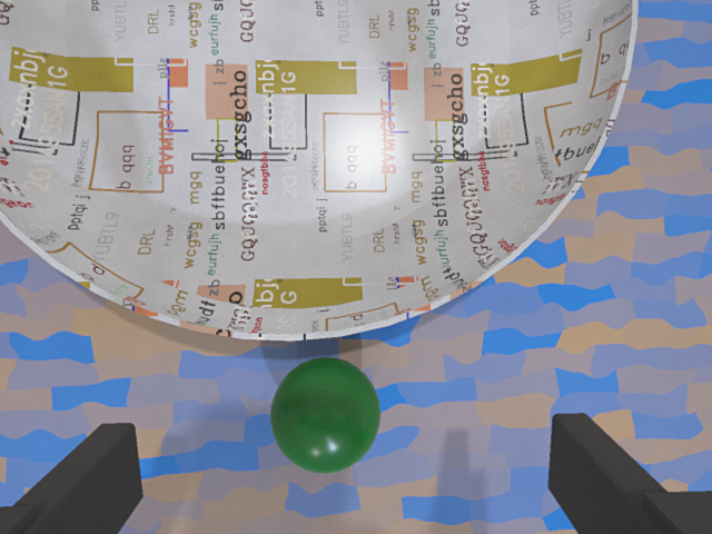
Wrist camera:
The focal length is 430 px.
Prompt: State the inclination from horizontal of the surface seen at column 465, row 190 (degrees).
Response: 23 degrees

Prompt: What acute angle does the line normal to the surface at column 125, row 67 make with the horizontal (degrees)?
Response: 90 degrees

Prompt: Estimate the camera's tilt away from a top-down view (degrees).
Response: 4 degrees

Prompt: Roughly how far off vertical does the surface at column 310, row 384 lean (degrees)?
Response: 42 degrees

